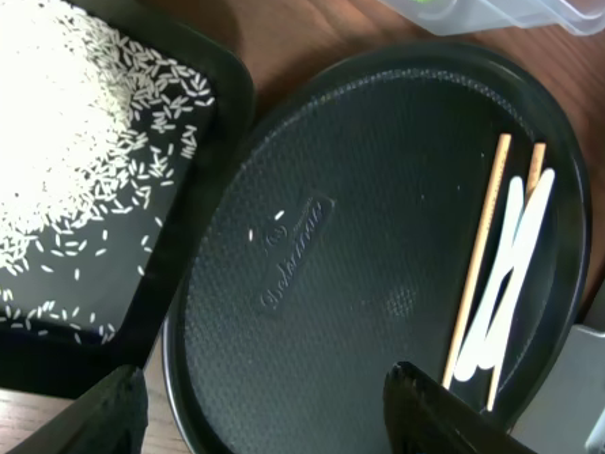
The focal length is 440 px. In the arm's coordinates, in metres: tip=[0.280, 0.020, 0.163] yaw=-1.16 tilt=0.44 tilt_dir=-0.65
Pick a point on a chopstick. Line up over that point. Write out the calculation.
Chopstick: pixel (503, 143)
Going straight down, the gripper lands at: (148, 221)
Offset right in the picture ≈ 0.261 m
Offset up in the picture ≈ 0.042 m
Picture right, in the arm's axes = (cos(yaw), sin(yaw)) = (cos(-1.16), sin(-1.16)) = (0.399, -0.917)
Picture up, in the arm's axes = (-sin(yaw), cos(yaw)) = (0.917, 0.399)
Move = offset right · picture right + offset up · picture up = 0.261 · (0.399, -0.917) + 0.042 · (0.917, 0.399) = (0.143, -0.223) m
New position = tip + move = (0.280, 0.020) + (0.143, -0.223) = (0.423, -0.203) m
Length of the move = √(0.143² + (-0.223)²) = 0.265 m
Already lined up (within 0.02 m)? 0.265 ≥ 0.02, so no
